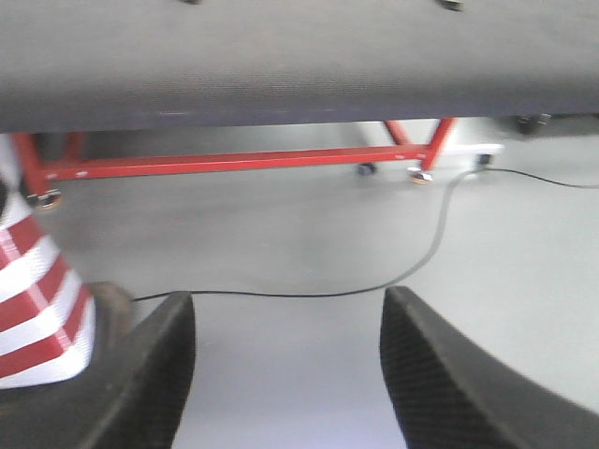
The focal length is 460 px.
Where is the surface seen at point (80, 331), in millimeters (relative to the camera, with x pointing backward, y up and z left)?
(-959, -263, 426)

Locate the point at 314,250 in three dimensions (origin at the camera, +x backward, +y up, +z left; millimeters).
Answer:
(-1425, -142, -86)

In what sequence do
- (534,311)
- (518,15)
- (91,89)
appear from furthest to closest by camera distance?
(534,311) > (518,15) > (91,89)

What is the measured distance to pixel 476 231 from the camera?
1557 mm

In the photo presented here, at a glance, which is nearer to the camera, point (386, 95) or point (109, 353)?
point (109, 353)

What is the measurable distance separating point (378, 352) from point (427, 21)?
804mm

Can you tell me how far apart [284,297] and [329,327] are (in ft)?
0.492

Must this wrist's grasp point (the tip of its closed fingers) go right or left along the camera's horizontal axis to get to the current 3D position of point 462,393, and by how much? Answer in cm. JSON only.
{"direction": "right", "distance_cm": 2.8}

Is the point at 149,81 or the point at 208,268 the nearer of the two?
the point at 149,81

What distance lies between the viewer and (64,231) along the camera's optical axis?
4.524ft

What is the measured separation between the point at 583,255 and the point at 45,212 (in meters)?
1.728

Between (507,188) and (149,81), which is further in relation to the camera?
(507,188)

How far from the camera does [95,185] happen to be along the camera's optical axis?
1529 mm

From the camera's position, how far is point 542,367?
1.199m

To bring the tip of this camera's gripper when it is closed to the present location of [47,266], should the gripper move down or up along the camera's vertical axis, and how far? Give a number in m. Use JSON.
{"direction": "down", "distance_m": 0.081}

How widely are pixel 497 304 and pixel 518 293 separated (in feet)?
0.347

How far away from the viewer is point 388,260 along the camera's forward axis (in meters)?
1.424

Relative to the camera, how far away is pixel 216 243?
140.3 cm

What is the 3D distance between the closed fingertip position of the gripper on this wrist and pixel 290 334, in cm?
112.7

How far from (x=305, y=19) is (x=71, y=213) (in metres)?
1.029

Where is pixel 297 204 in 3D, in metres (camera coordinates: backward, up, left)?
(-1.563, 0.001, -0.034)

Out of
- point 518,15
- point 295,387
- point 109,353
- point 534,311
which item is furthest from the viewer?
point 534,311

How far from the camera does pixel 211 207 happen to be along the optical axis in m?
1.510

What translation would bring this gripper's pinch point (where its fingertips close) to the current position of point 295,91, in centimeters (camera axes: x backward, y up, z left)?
(-51.9, 18.8, -1.1)

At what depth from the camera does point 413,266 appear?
1418 millimetres

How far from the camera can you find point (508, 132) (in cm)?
193.9

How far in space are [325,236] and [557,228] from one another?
831 mm
